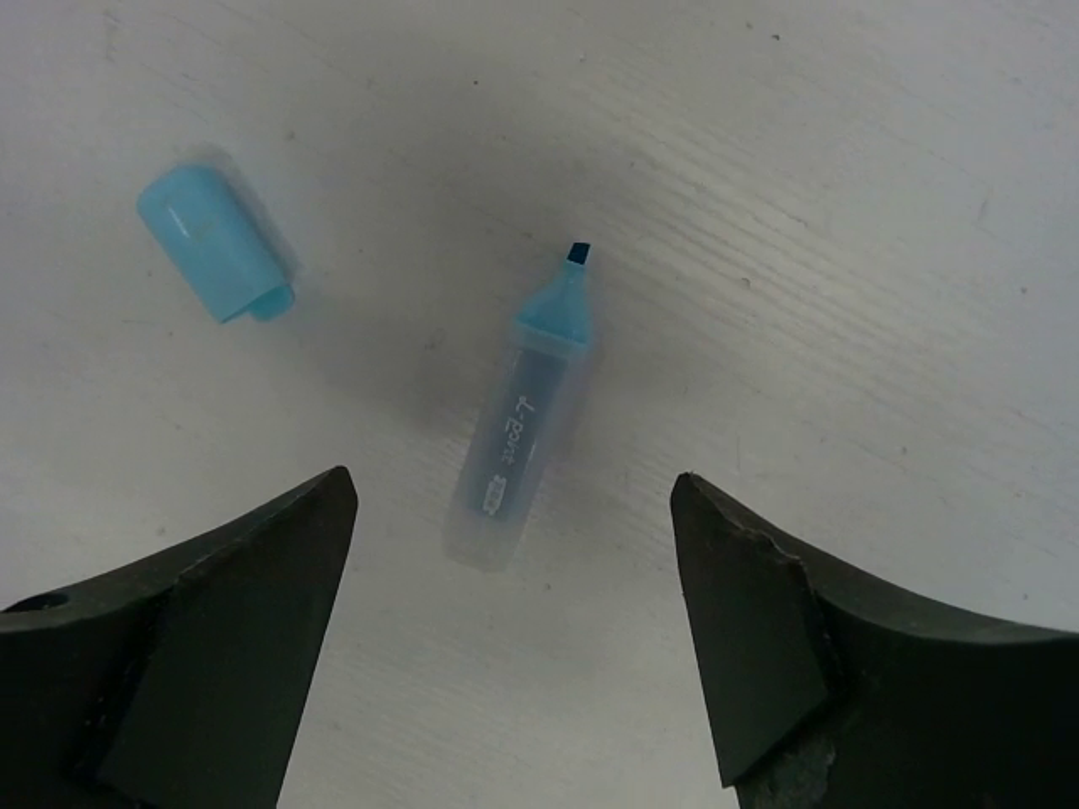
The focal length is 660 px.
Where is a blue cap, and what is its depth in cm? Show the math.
Pixel: (189, 206)
Endpoints: (182, 273), (253, 222)
Apparent size = √((253 - 182)² + (273 - 222)²) = 87 px
Physical size ≈ 2.4 cm
Distance from the camera = focal length × physical size / apparent size = 660 × 2.4 / 87 = 18.2 cm
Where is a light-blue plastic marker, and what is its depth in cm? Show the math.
Pixel: (518, 425)
Endpoints: (496, 393), (564, 417)
Apparent size = √((564 - 496)² + (417 - 393)²) = 72 px
Physical size ≈ 2.2 cm
Distance from the camera = focal length × physical size / apparent size = 660 × 2.2 / 72 = 20.2 cm
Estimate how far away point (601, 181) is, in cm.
18.3
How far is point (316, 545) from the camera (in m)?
0.124
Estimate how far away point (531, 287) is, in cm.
19.3
